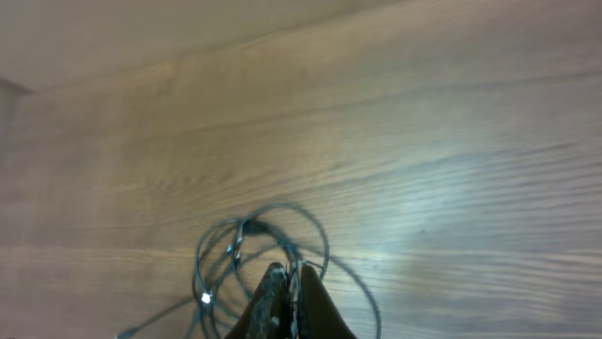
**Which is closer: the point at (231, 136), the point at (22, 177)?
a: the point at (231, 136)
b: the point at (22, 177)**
a: the point at (231, 136)

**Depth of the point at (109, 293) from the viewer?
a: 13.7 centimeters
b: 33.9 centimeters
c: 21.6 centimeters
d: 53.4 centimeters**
d: 53.4 centimeters

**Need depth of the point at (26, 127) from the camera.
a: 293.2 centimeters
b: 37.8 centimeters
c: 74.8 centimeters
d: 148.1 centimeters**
c: 74.8 centimeters

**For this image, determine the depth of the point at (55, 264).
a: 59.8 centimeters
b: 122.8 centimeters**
a: 59.8 centimeters

